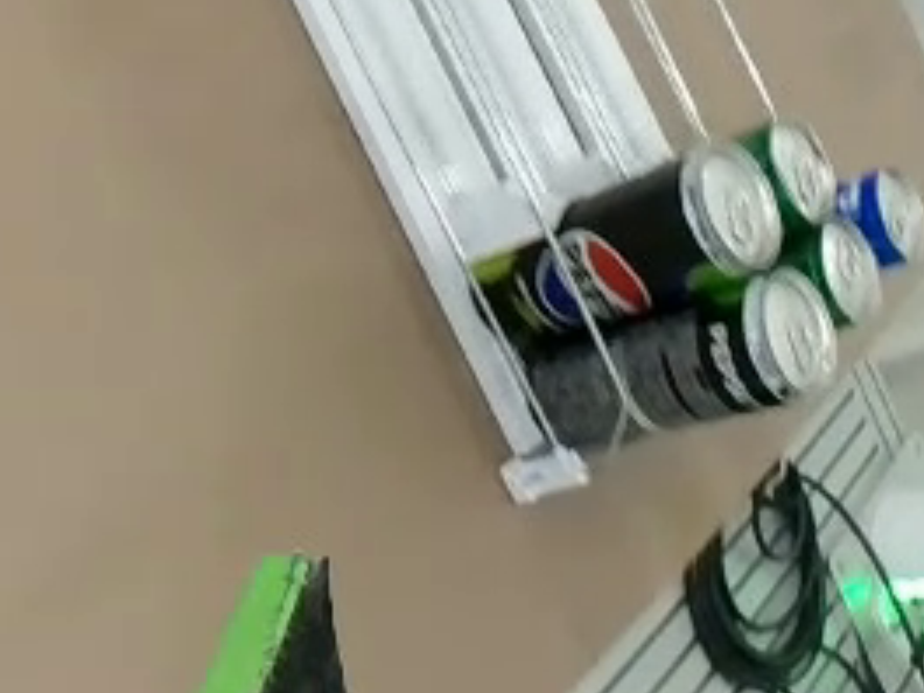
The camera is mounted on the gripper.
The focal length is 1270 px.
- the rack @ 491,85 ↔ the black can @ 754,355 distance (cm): 21
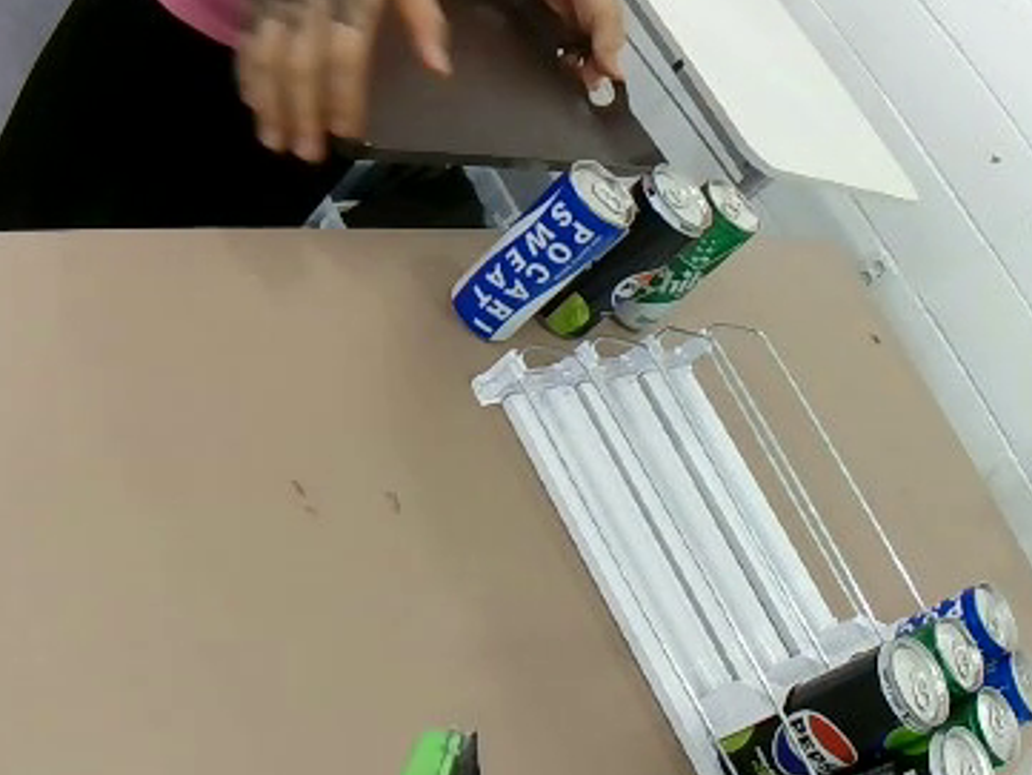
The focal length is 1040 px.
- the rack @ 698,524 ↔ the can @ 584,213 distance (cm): 24
